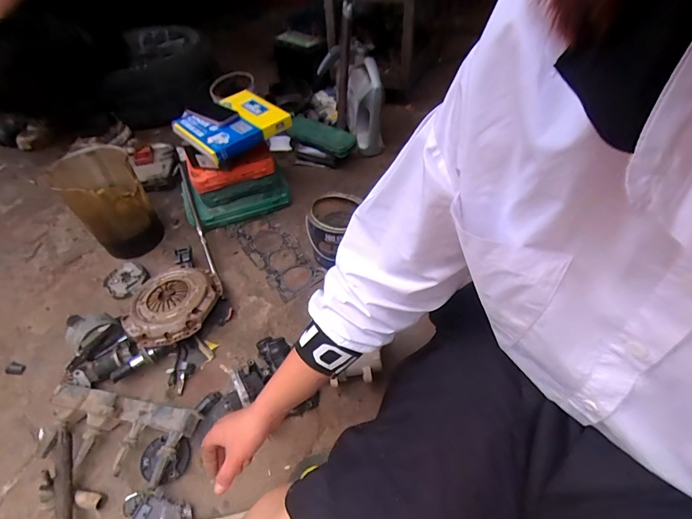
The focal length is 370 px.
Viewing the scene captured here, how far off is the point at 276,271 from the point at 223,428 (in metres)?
0.543

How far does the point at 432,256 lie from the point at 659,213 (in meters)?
0.193

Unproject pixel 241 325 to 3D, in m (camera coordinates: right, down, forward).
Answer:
(-0.246, 0.156, 0.874)

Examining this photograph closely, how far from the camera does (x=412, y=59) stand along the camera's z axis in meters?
1.481

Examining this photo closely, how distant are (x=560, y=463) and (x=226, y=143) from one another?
905 millimetres

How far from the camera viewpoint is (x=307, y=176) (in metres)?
1.194

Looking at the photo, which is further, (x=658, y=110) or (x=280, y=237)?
(x=280, y=237)

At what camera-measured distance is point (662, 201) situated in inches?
6.31

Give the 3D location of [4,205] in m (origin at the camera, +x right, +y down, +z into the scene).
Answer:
(-1.045, -0.166, 1.134)

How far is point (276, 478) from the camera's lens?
678mm

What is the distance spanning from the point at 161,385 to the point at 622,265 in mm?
829

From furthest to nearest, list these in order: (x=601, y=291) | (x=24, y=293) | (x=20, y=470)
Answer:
(x=24, y=293), (x=20, y=470), (x=601, y=291)

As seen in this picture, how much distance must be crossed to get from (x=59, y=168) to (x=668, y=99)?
3.628ft

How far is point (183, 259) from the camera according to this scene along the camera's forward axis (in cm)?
94.7

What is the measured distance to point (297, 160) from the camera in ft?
4.168

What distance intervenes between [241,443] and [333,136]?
1.016 metres

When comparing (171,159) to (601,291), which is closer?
(601,291)

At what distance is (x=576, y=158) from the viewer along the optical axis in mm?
195

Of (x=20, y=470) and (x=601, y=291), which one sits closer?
(x=601, y=291)

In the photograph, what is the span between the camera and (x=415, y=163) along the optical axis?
1.055ft

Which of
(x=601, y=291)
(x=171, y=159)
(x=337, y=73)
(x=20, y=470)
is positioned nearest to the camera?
(x=601, y=291)

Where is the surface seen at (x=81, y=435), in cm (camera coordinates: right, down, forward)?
(-50.9, 33.8, 71.3)

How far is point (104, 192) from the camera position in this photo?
849 millimetres
